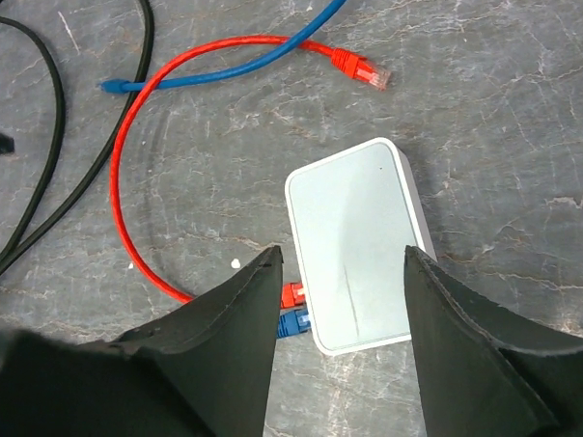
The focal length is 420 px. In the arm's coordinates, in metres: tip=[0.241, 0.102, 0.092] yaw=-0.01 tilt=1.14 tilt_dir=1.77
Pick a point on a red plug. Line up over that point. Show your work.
Red plug: pixel (352, 65)
Going straight down, the gripper lands at: (409, 268)
Gap right in the picture ≈ -0.026 m
Gap up in the picture ≈ 0.122 m
Picture right, in the arm's axes = (cos(yaw), sin(yaw)) = (cos(-0.01), sin(-0.01)) = (1.000, -0.010)
Picture up, in the arm's axes = (-sin(yaw), cos(yaw)) = (0.010, 1.000)
Move = gap right × picture right + gap up × picture up = -0.026 × (1.000, -0.010) + 0.122 × (0.010, 1.000) = (-0.025, 0.122) m
Target = tip + move = (0.241, 0.102) + (-0.025, 0.122) = (0.216, 0.224) m
Length of the move = √((-0.025)² + 0.122²) = 0.125 m
Lined up already (within 0.02 m)? 0.125 ≥ 0.02, so no
